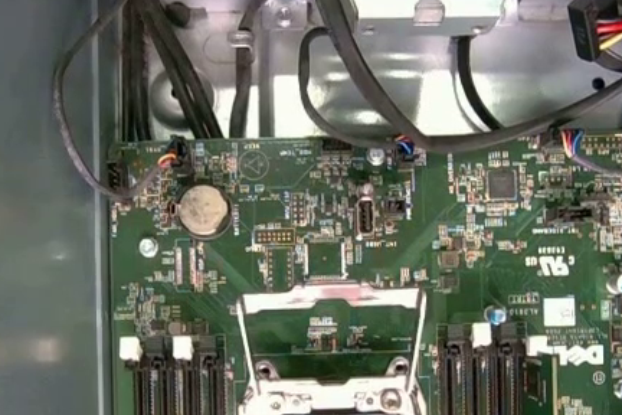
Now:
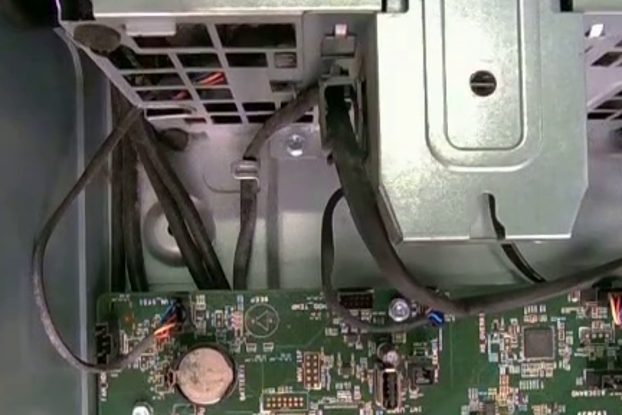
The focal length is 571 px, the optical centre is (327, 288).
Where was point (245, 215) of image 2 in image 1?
[240, 79]
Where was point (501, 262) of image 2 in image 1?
[470, 120]
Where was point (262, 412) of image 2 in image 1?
[254, 246]
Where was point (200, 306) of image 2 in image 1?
[199, 152]
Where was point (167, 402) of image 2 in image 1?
[170, 237]
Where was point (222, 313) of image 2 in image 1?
[218, 158]
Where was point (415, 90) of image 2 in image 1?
out of view
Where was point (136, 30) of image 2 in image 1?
out of view
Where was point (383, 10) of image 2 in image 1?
out of view
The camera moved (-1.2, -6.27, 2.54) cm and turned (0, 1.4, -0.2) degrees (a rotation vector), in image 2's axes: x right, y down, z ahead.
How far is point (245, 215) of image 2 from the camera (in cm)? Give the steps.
Same point in image 1: (240, 79)
Lens distortion: small
Corrected for the turn = (240, 79) rotated by (0, -1.4, 0.2) degrees = (226, 78)
Parallax in y = 78 - 215 = -137 px
Pixels from centre = 78 - 288 = -210 px
Depth = (focal length * move down - pixels from centre * move ahead) / parallax = (571 * (-6.27) - (-210) * 2.54) / (-137) = (-3580.17 - (-533.4)) / (-137) = -3046.77 / (-137) = 22.2 cm
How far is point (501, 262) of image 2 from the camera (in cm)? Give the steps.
Same point in image 1: (470, 120)
Lens distortion: small
Corrected for the turn = (470, 120) rotated by (0, -1.4, 0.2) degrees = (456, 121)
Parallax in y = 121 - 262 = -141 px
Pixels from centre = 121 - 288 = -167 px
Depth = (focal length * move down - pixels from centre * move ahead) / parallax = (571 * (-6.27) - (-167) * 2.54) / (-141) = (-3580.17 - (-424.18)) / (-141) = -3155.99 / (-141) = 22.4 cm
